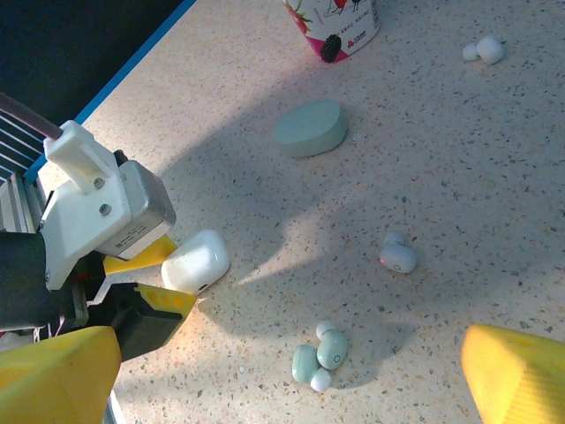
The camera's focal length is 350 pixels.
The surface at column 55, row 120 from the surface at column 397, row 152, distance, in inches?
My estimate is 24.0 in.

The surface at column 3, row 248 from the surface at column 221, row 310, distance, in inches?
My estimate is 5.6 in.

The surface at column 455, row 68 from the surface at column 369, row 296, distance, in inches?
My estimate is 7.4 in.

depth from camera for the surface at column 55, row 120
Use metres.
0.602 m from the camera.

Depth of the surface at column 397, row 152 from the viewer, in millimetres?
Somewhere near 252 mm.

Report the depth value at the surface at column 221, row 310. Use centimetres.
Roughly 26.0 cm.

